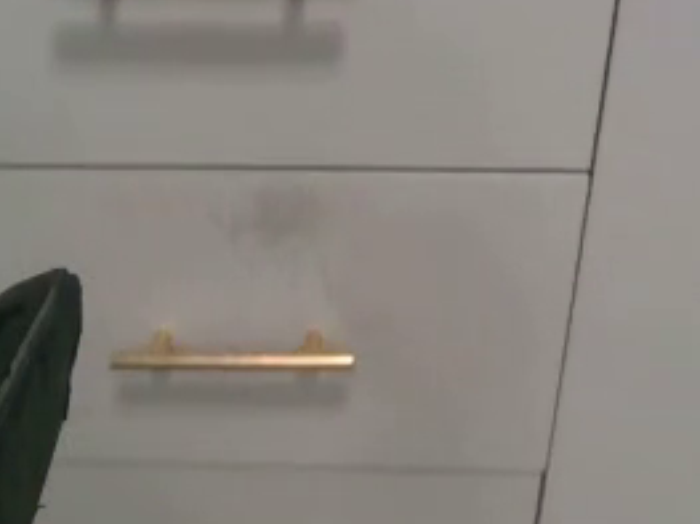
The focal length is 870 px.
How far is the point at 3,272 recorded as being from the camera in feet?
1.649

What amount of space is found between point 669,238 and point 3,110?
0.363m

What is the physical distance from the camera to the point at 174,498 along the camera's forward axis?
619 mm

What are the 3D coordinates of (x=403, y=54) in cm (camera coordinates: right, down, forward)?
(2.6, -10.1, 43.1)

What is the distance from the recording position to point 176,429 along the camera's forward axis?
57.7 cm

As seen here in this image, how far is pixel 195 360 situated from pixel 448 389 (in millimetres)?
164

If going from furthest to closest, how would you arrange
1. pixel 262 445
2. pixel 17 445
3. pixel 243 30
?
pixel 262 445
pixel 243 30
pixel 17 445

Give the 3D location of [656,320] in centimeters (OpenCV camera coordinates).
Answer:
(18.5, 3.6, 52.4)

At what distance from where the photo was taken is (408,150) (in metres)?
0.460

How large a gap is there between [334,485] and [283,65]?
31.2 cm

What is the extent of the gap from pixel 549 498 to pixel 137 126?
15.22 inches

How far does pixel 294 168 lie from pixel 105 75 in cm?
10.6

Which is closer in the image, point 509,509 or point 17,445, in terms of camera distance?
point 17,445

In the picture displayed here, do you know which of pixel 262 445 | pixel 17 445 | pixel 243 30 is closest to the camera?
pixel 17 445

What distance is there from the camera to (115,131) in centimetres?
45.3

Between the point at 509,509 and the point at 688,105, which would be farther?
the point at 509,509

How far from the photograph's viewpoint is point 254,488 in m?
0.614

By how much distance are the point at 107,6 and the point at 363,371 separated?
0.262 metres

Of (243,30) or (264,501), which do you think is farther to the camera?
(264,501)

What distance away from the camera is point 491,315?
521mm

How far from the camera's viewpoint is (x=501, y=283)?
0.507 m

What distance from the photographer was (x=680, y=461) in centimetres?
59.7

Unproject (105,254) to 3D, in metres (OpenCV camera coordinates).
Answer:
(-0.139, -0.004, 0.494)
